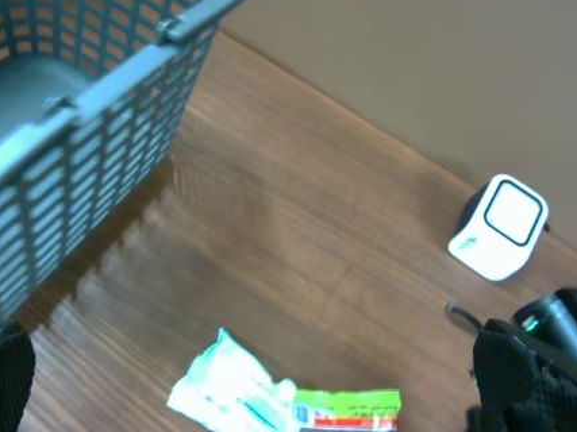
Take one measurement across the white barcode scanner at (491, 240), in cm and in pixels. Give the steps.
Real size ≈ 14.3 cm
Edge pixels: (476, 272), (521, 182)
Size in pixels = sqrt((521 - 476)^2 + (272 - 182)^2) = 101 px
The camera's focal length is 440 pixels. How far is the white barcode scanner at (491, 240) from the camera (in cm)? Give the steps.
Distance from the camera = focal length * real size / size in pixels = 440 * 14.3 / 101 = 62.3 cm
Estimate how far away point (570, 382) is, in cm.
6.8
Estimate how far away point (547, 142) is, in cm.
63.0
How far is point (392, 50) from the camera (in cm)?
64.9
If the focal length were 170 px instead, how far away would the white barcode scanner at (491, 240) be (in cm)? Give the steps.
Distance from the camera = focal length * real size / size in pixels = 170 * 14.3 / 101 = 24.1 cm
